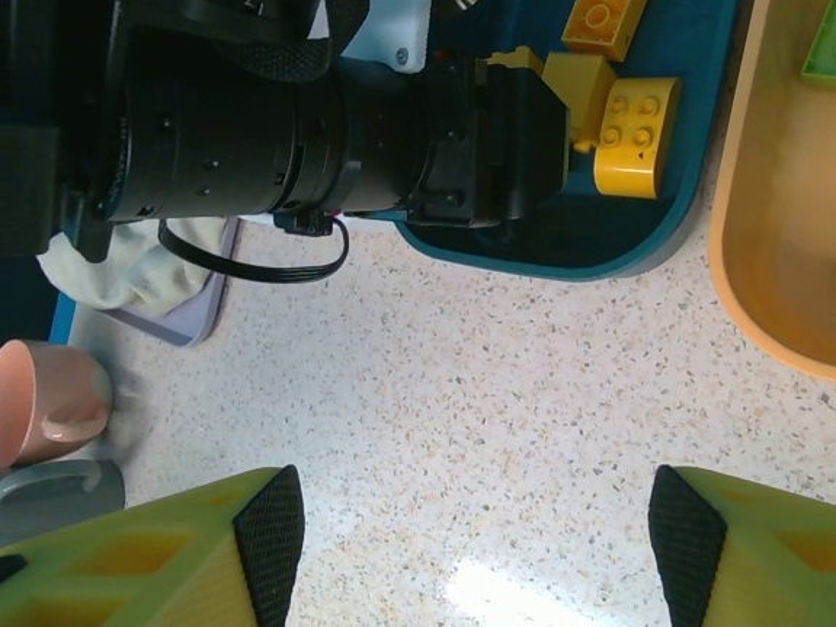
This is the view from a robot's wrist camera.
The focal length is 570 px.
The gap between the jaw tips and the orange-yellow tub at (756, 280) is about 20.2 cm.
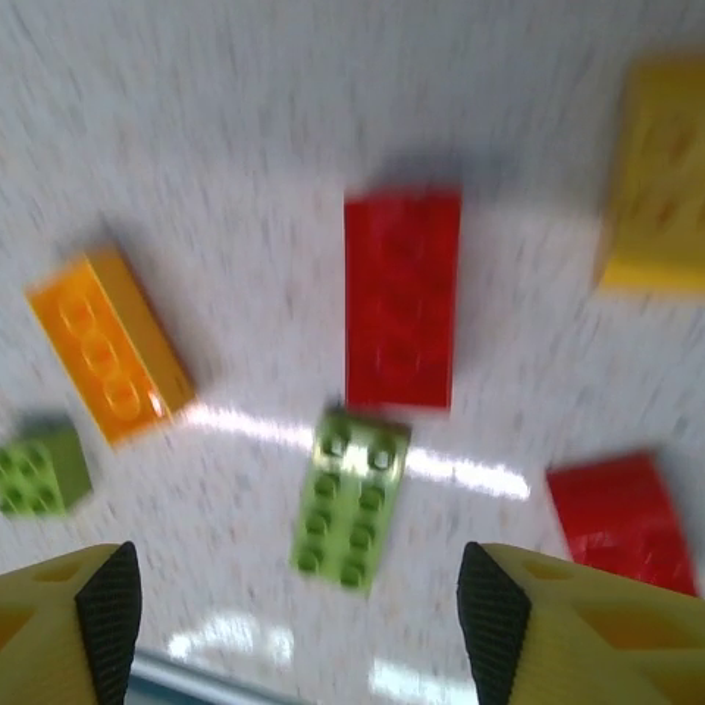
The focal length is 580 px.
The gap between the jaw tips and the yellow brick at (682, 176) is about 13.2 cm.
